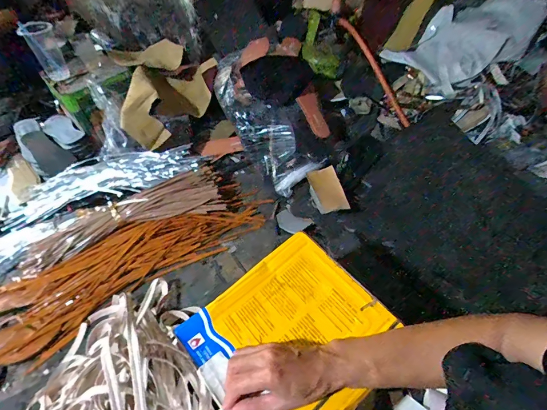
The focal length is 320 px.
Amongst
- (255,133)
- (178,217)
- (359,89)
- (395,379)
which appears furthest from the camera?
(359,89)

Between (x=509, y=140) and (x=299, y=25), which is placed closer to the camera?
(x=509, y=140)

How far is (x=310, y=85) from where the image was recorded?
1024mm

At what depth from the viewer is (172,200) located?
89.6cm

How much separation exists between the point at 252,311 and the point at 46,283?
590 millimetres

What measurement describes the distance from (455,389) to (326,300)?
0.186m

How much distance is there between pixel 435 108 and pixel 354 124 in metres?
0.267

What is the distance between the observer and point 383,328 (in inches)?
17.74

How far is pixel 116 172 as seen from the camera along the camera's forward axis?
95.2cm

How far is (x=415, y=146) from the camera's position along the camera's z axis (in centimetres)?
108.6

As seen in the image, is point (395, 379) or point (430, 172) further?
point (430, 172)

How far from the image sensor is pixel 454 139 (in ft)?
3.430

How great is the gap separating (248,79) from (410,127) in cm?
55.8

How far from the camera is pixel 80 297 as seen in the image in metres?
0.770

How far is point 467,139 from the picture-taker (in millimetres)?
1010

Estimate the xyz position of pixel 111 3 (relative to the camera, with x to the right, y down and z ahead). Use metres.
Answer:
(-0.694, -0.862, 1.383)

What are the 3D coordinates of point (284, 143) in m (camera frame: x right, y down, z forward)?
(0.034, -0.184, 0.969)

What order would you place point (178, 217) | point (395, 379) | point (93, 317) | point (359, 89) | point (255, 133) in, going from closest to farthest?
1. point (395, 379)
2. point (93, 317)
3. point (178, 217)
4. point (255, 133)
5. point (359, 89)

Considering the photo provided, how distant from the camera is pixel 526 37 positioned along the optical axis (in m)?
0.976

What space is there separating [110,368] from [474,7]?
4.419 feet

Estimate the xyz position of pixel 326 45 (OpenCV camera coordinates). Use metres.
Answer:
(0.187, -0.561, 1.135)

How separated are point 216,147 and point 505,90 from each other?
3.389 feet

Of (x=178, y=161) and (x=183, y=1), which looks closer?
(x=178, y=161)
